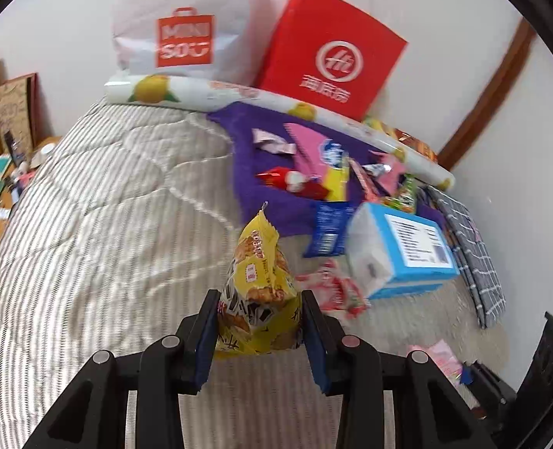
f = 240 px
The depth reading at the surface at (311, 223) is 238 millimetres.
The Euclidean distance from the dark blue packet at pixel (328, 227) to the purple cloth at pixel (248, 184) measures 87 millimetres.
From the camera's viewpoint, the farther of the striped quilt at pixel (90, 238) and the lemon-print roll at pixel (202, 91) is the lemon-print roll.
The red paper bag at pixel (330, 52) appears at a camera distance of 330 millimetres.
